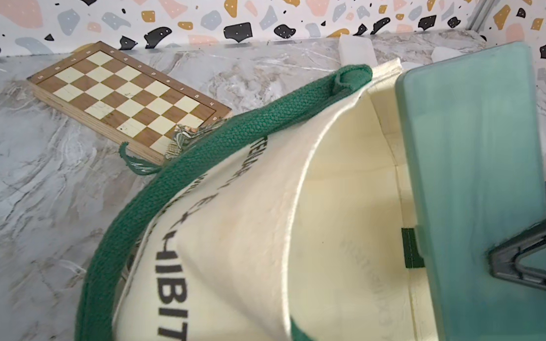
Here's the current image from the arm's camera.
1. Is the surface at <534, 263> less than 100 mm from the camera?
No.
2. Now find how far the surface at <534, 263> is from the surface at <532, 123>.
Around 73 mm, point to point.
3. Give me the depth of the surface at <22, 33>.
That's 570 mm.
